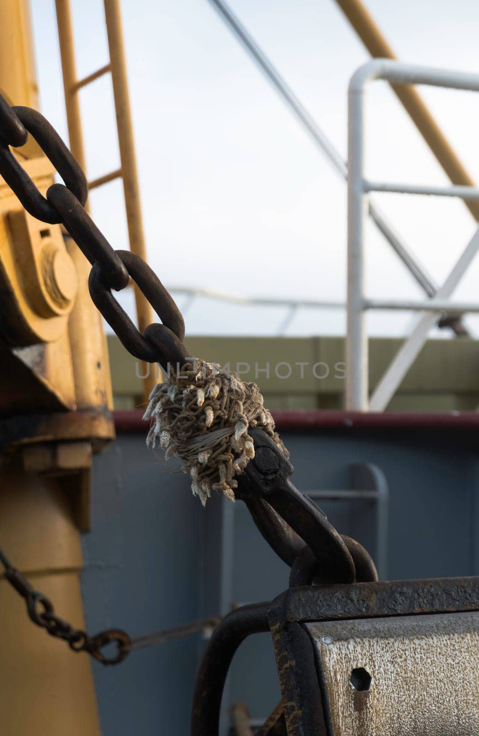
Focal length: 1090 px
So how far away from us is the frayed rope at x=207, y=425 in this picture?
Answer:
105.1 centimetres.
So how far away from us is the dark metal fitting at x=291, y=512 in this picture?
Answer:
104.7 centimetres.
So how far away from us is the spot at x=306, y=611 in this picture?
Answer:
102.5 centimetres.
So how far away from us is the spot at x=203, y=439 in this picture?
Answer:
106.2 centimetres.
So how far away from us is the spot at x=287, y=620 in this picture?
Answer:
102.0 centimetres.
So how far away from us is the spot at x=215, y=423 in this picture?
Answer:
107.0 centimetres.
